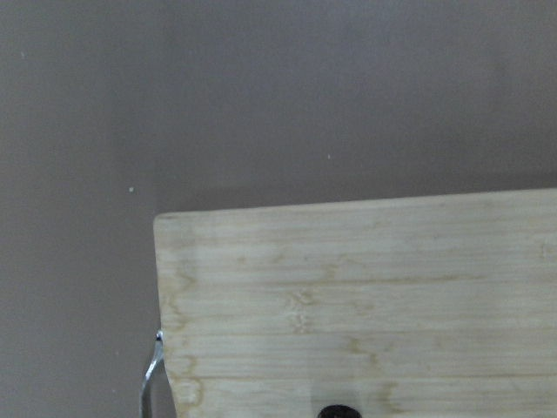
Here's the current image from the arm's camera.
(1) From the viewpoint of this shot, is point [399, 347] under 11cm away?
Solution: Nope
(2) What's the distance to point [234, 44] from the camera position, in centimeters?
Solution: 21.9cm
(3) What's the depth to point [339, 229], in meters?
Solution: 0.207m
